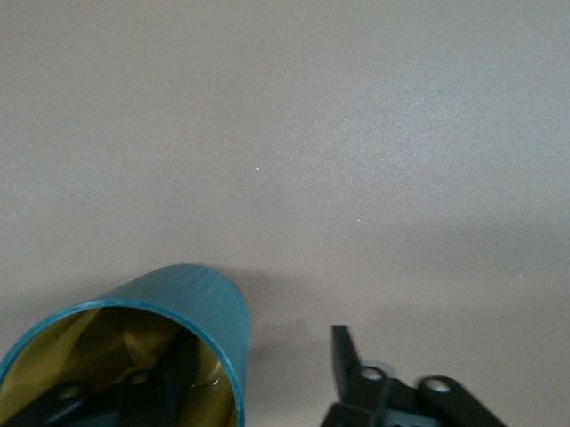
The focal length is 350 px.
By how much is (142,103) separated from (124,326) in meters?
0.13

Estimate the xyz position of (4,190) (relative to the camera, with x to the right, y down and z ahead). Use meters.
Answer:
(-0.161, -0.014, 0.194)

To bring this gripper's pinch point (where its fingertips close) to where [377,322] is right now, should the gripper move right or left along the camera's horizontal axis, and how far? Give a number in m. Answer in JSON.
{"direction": "right", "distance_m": 0.065}

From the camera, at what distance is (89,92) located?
0.652 ft

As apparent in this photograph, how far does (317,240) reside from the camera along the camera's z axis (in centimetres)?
20.7

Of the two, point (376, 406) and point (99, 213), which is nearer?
point (376, 406)

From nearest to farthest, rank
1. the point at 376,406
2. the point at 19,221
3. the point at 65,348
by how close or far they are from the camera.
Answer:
the point at 376,406 < the point at 65,348 < the point at 19,221

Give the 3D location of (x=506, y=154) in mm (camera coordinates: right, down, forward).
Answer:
(137, -38, 214)

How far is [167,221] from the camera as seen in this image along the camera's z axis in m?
0.20

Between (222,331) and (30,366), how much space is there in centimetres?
6.6

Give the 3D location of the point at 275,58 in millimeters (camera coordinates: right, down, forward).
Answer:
(-7, -94, 205)

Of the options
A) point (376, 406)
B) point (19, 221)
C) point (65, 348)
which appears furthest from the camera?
point (19, 221)

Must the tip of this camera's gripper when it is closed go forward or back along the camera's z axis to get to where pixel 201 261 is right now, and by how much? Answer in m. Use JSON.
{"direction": "forward", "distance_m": 0.039}

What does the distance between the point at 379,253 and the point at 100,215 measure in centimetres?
16.7

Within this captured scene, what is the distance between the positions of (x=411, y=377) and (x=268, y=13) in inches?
9.32

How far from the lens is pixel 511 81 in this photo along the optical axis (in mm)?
214

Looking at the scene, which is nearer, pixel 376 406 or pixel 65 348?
pixel 376 406

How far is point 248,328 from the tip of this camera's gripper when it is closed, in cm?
2.6

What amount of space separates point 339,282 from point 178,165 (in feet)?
0.39

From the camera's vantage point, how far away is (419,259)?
0.689 ft

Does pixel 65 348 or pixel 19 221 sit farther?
pixel 19 221

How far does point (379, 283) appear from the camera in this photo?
0.21 m

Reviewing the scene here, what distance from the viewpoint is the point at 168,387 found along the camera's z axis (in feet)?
0.39

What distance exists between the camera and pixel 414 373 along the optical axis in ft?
0.69

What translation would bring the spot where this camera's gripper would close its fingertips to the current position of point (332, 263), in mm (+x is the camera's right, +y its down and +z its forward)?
(38, -30, 44)

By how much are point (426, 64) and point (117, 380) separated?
0.25 m

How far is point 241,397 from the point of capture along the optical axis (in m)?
0.11
